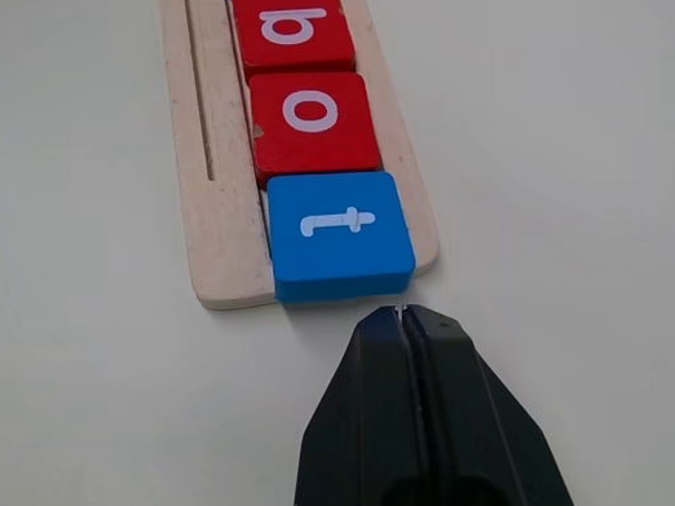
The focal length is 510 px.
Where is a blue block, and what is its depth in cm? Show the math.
Position in the image: (340, 243)
Edges: (270, 240), (407, 229)
Apparent size = √((407 - 270)² + (240 - 229)²) = 137 px
Real size ≈ 3.3 cm
Depth = focal length × real size / apparent size = 510 × 3.3 / 137 = 12.3 cm
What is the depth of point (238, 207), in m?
0.137
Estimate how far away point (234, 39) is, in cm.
15.5
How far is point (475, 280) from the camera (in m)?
0.141
